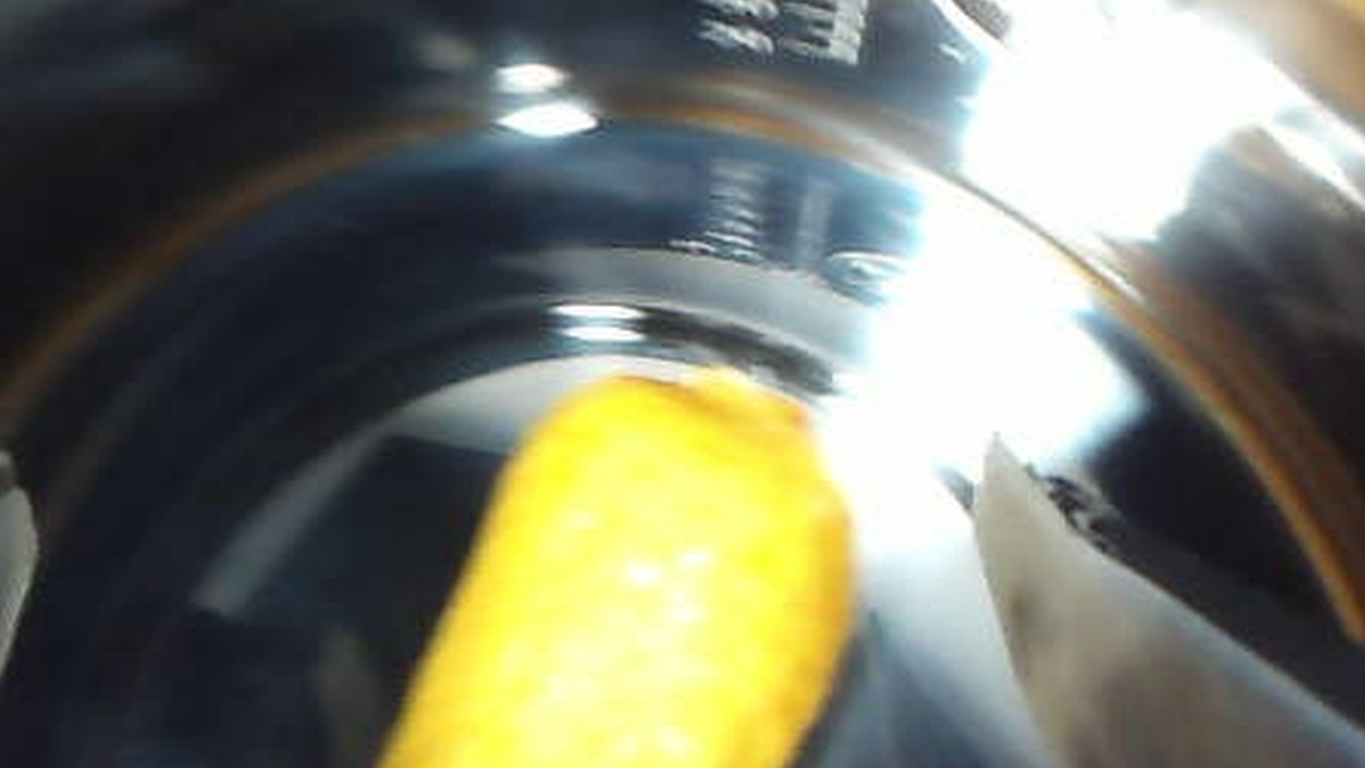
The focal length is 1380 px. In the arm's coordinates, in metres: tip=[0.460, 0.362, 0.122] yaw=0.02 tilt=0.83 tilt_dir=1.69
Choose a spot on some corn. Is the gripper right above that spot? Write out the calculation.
Corn: at (625, 653)
Where the gripper would land: (527, 534)
Gap right in the picture ≈ 0.011 m
Gap up in the picture ≈ -0.020 m
Picture right, in the arm's axes = (cos(yaw), sin(yaw)) = (cos(0.02), sin(0.02)) = (1.000, 0.020)
Picture up, in the arm's axes = (-sin(yaw), cos(yaw)) = (-0.020, 1.000)
Move = gap right * picture right + gap up * picture up = 0.011 * (1.000, 0.020) + (-0.020) * (-0.020, 1.000) = (0.011, -0.020) m
Goal = tip + move = (0.460, 0.362) + (0.011, -0.020) = (0.471, 0.342) m
Length of the move = sqrt(0.011^2 + (-0.020)^2) = 0.023 m
Lined up (within 0.02 m)? 0.023 >= 0.02, so no
